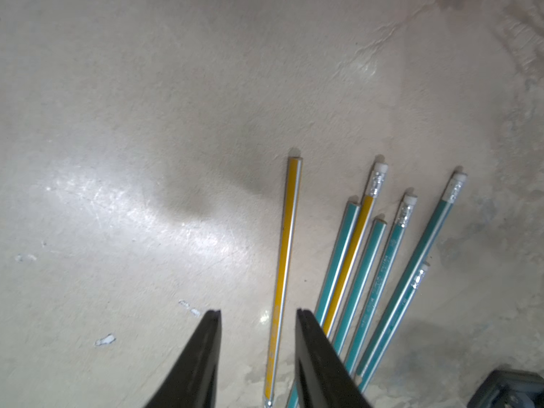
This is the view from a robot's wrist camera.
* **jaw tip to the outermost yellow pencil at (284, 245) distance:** 52 millimeters
